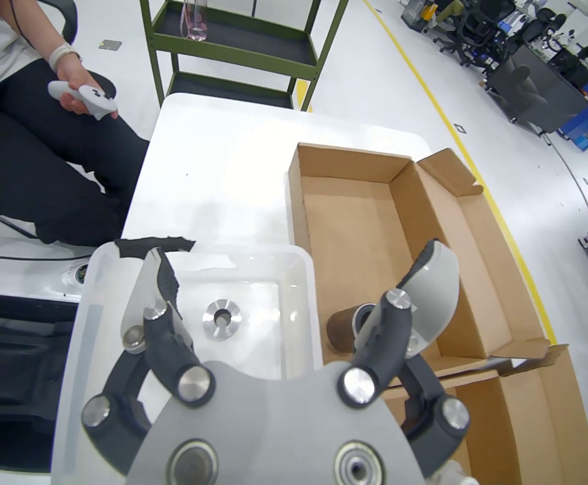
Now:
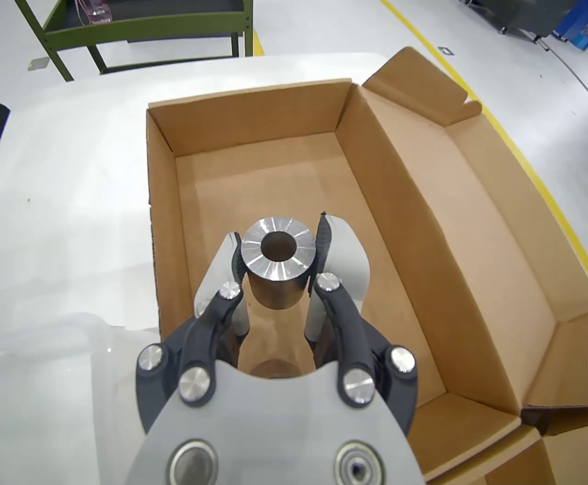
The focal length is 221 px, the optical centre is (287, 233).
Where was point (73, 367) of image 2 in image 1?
[218, 291]
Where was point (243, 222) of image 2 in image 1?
[330, 228]
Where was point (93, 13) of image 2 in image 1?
[194, 28]
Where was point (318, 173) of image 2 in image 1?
[376, 208]
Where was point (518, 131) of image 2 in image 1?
[509, 209]
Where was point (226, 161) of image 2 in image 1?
[321, 186]
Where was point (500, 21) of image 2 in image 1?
[513, 112]
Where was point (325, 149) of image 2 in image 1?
[382, 193]
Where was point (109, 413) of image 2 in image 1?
[311, 295]
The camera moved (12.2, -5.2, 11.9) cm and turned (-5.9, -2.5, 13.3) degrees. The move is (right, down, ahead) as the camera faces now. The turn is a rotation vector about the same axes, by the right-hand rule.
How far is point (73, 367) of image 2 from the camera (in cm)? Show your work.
Same point in image 1: (218, 291)
Lens distortion: too large to triangulate
Depth ~ 17.3 cm
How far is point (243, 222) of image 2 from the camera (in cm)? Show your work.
Same point in image 1: (330, 228)
Lens distortion: small
Without the rotation = (330, 228) rotated by (5.9, 2.5, -13.3) degrees = (335, 194)
Parallax in x = 335 - 243 = 92 px
Pixels from centre = 335 - 287 = 48 px
Depth = (focal length * move right - pixels from centre * move ahead) / parallax = (221 * 12.2 - 48 * 11.9) / 92 = (2696.2 - 571.2) / 92 = 2125 / 92 = 23.1 cm
